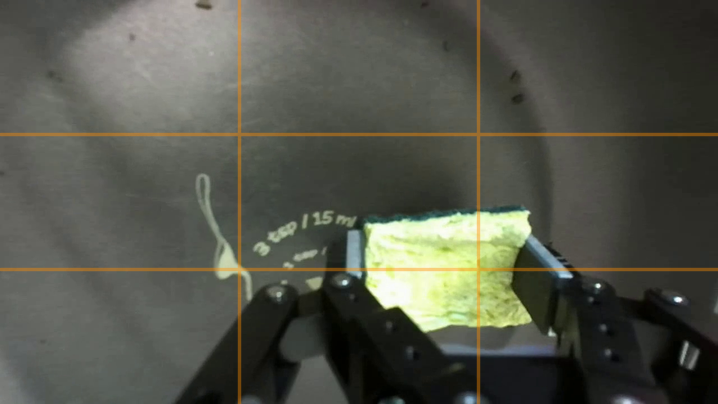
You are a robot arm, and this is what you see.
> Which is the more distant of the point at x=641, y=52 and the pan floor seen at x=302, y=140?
Checking the point at x=641, y=52 against the pan floor seen at x=302, y=140, the farther from the camera turns out to be the point at x=641, y=52.
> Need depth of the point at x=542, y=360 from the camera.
The point at x=542, y=360 has a depth from the camera of 9 cm.
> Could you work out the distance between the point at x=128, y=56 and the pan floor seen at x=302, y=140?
The 3D distance between the point at x=128, y=56 and the pan floor seen at x=302, y=140 comes to 6 cm.
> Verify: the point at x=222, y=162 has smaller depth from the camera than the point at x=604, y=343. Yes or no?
No
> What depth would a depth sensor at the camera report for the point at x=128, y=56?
The distance from the camera to the point at x=128, y=56 is 13 cm.
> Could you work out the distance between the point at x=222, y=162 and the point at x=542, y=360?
The distance from the point at x=222, y=162 to the point at x=542, y=360 is 12 cm.
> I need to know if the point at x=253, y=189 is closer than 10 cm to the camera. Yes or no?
No
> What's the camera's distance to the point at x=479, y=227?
The point at x=479, y=227 lies at roughly 15 cm from the camera.
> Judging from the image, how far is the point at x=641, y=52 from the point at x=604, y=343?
Straight-line distance, the point at x=641, y=52 to the point at x=604, y=343: 14 cm.
